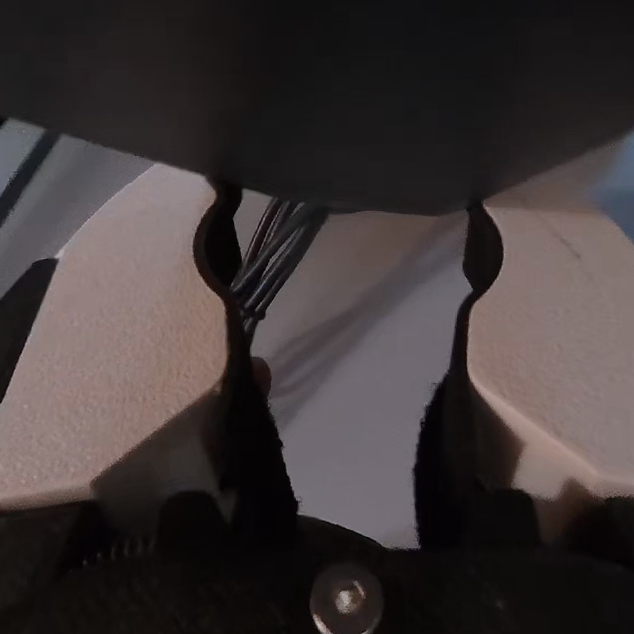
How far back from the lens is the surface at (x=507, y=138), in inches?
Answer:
roughly 3.0 inches
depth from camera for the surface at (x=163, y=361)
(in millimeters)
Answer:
roughly 79 millimeters
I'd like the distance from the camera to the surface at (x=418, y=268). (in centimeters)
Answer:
roughly 27.8 centimeters
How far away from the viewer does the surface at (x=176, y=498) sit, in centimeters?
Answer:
roughly 6.6 centimeters
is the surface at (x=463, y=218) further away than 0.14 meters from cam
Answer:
yes
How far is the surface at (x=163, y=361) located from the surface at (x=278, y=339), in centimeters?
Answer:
roughly 22.3 centimeters
